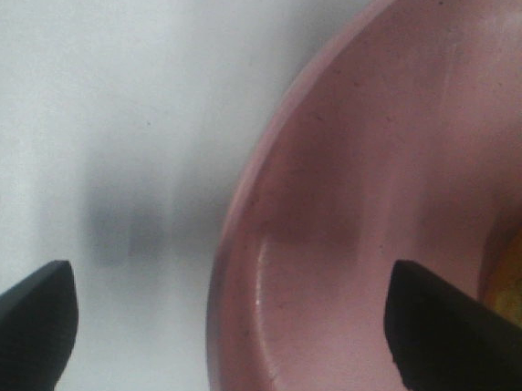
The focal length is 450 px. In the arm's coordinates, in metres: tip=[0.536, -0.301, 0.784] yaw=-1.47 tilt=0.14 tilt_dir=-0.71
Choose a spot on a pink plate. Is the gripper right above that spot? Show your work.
Pink plate: at (375, 202)
Spot straight below the gripper: (223, 264)
Offset right in the image ≈ 0.046 m
Offset up in the image ≈ 0.017 m
Image right, in the arm's axes = (cos(yaw), sin(yaw)) = (cos(-1.47), sin(-1.47)) = (0.101, -0.995)
Image up, in the arm's axes = (-sin(yaw), cos(yaw)) = (0.995, 0.101)
Move = offset right × image right + offset up × image up = 0.046 × (0.101, -0.995) + 0.017 × (0.995, 0.101) = (0.022, -0.044) m
Goal = tip + move = (0.536, -0.301) + (0.022, -0.044) = (0.558, -0.345) m
Distance to move = √(0.022² + (-0.044)²) = 0.049 m
Lined up (within 0.02 m)? 0.049 ≥ 0.02, so no
